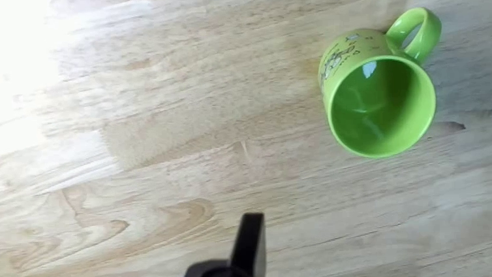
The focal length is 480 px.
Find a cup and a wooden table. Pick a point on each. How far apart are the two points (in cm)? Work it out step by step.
Cup: at (378, 93), depth ~ 46.1 cm
Wooden table: at (193, 133), depth ~ 47.5 cm
Offset across the image ~ 18.6 cm
Depth offset = 47.5 - 46.1 = 1.4 cm
Distance = sqrt(offset across the image**2 + depth offset**2) = sqrt(18.6**2 + 1.4**2) = 18.7 cm
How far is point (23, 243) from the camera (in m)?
0.523
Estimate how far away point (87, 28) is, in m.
0.420
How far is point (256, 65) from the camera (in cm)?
44.6
